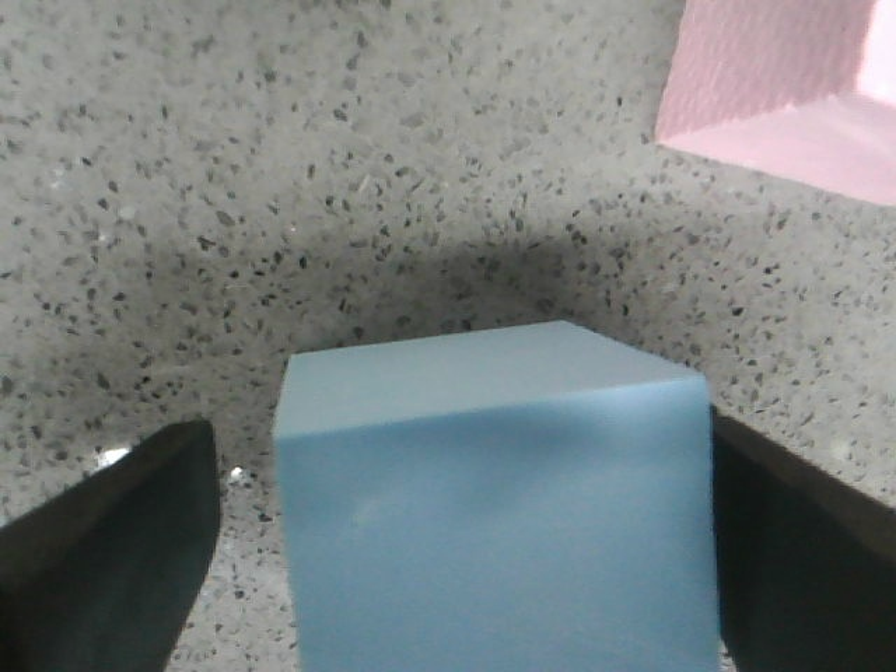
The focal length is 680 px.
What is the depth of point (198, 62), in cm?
13.8
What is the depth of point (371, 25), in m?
0.143
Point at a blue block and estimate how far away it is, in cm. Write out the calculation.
Pixel: (496, 490)
Endpoints: (282, 497), (710, 497)
Apparent size = 710 − 282 = 428 px
Physical size ≈ 6.0 cm
Distance = focal length × physical size ÷ apparent size = 680 × 6.0 ÷ 428 = 9.5 cm
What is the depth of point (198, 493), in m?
0.095
